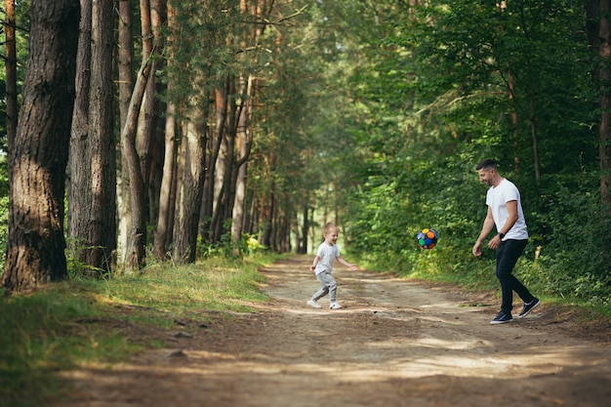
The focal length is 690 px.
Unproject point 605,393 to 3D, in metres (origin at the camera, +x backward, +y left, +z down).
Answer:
(-4.98, -2.17, 1.38)

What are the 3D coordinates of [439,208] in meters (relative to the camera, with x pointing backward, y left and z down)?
(-21.53, -4.19, 0.15)

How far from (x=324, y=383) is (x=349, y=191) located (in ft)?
138

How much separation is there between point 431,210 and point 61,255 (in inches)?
672

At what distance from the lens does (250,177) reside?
128ft

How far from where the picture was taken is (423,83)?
1905cm

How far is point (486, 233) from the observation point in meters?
10.6

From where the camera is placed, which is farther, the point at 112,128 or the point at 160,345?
the point at 112,128

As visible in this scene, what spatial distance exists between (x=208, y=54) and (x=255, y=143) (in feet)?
58.7

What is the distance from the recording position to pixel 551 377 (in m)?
5.64

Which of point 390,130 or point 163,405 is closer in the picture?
point 163,405

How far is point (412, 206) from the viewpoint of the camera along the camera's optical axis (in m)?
26.3

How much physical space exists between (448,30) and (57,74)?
35.6ft

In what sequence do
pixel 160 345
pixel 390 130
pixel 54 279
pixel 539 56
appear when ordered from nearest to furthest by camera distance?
pixel 160 345
pixel 54 279
pixel 539 56
pixel 390 130

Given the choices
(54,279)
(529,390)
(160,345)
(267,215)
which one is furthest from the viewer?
(267,215)

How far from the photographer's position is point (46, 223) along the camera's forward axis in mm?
8391

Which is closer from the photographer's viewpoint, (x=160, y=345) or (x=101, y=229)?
(x=160, y=345)

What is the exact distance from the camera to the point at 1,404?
3.91m

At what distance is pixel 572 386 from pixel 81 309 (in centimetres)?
474

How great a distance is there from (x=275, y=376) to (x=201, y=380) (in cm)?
66

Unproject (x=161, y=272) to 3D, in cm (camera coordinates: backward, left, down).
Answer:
(-1481, 310, 149)

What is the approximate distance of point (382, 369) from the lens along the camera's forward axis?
5.98 metres

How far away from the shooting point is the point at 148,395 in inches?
178
